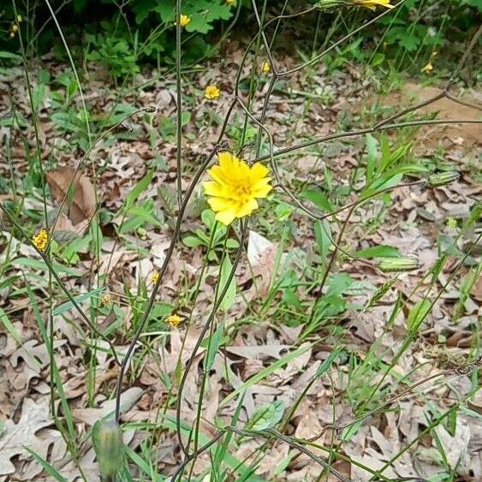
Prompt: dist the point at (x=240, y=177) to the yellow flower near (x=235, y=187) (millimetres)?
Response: About 5 mm, straight-line.

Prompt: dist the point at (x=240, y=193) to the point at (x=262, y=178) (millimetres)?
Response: About 12 mm, straight-line.

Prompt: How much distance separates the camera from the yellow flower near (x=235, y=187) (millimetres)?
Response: Somewhere near 381 mm.

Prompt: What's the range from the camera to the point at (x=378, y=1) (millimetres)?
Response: Somewhere near 397 mm.

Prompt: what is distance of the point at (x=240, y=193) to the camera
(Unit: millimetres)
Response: 379 mm from the camera.

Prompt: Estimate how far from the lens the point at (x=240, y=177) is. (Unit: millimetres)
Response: 381 mm from the camera.

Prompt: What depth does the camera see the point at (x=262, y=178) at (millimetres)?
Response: I'd estimate 379 mm.

